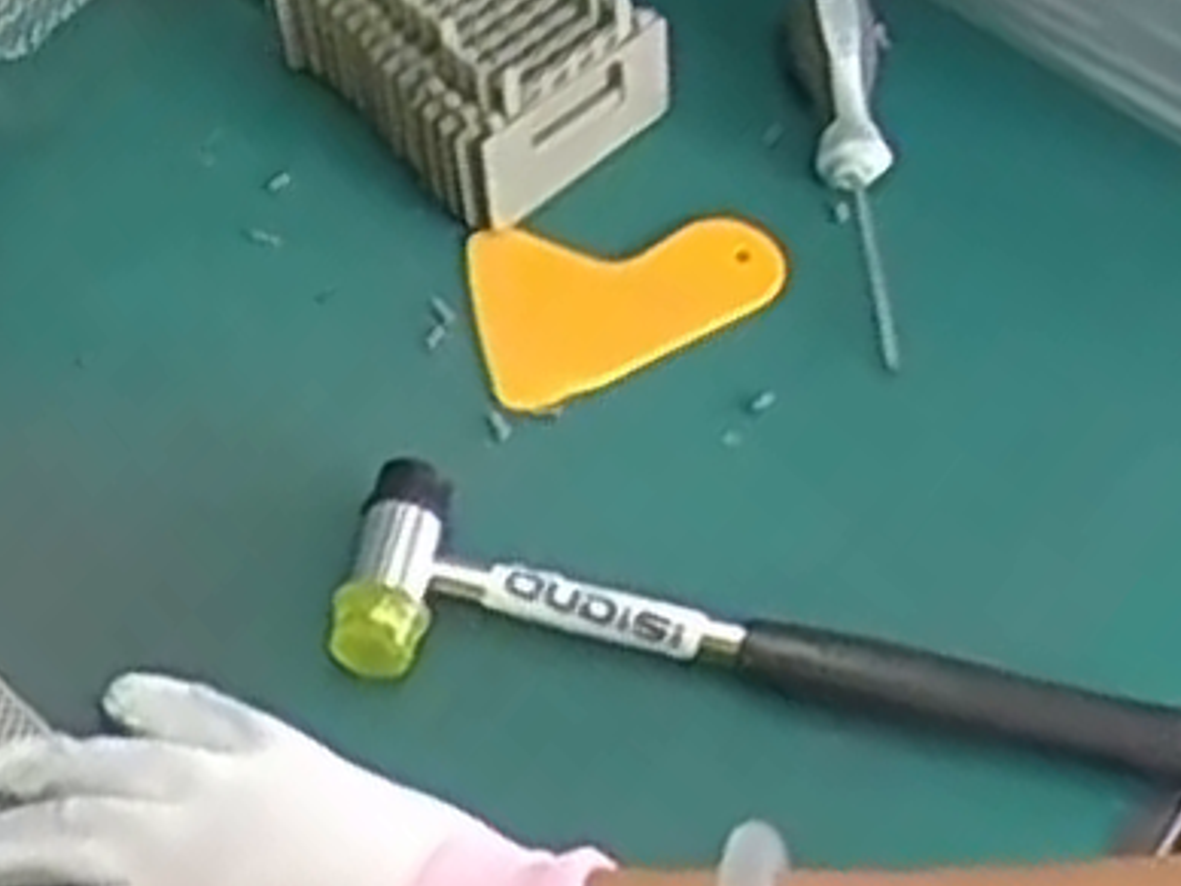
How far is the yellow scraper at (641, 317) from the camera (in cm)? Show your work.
Edges: (468, 297), (788, 279)
Actual span ≈ 10.4 cm
Span in the image = √((788 - 468)² + (297 - 279)²) = 321 px
Focal length ≈ 2030 px
Depth = focal length × actual span / span in the image = 2030 × 10.4 / 321 = 65.8 cm
